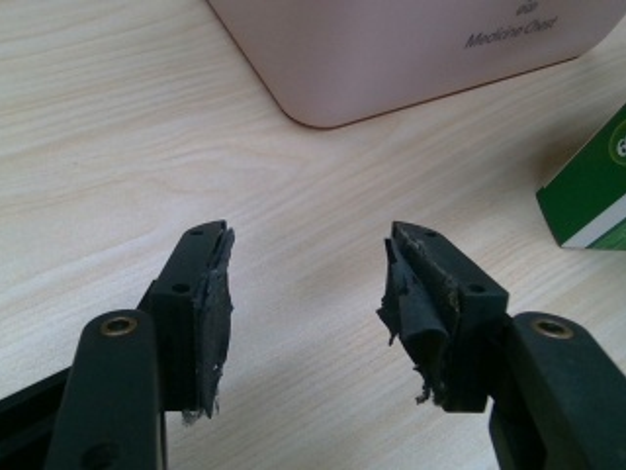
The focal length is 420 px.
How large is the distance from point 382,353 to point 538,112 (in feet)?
0.536

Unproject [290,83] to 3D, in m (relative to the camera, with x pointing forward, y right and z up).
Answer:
(0.182, -0.010, 0.065)

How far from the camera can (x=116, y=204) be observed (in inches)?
6.19

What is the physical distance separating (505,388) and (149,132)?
6.45 inches

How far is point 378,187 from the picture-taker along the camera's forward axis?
18.5 cm

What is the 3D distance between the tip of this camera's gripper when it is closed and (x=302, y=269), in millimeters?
45

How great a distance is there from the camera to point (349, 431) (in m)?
0.130

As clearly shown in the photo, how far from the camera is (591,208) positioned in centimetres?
16.8

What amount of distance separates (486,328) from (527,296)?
0.103m

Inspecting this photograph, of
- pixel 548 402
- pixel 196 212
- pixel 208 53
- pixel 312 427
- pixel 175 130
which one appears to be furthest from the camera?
pixel 208 53

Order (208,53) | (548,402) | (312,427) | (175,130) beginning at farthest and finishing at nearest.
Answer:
(208,53) > (175,130) > (312,427) > (548,402)

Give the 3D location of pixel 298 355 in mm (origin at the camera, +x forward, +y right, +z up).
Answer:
(140, -5, -40)

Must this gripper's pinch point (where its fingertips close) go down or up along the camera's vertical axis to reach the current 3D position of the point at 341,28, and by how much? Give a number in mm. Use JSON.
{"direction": "up", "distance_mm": 81}

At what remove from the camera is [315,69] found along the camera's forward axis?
0.169 meters

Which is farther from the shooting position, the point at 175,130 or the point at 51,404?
the point at 175,130

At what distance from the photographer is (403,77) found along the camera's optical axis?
0.613 feet

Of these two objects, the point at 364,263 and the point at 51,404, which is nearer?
the point at 51,404

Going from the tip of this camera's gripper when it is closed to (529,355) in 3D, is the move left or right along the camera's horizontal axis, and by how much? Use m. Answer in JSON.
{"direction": "right", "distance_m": 0.033}

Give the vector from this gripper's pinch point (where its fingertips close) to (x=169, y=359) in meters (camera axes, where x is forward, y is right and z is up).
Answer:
(-0.039, -0.025, -0.016)

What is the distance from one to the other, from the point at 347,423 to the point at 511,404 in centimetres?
6.9

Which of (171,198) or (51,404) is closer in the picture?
(51,404)

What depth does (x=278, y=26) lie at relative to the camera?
0.173m

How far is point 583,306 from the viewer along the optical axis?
0.557 feet

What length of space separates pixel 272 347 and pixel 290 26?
122 mm

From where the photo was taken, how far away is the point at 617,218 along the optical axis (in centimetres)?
16.6

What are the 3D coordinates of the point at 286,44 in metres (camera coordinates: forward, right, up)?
(0.173, -0.011, 0.079)
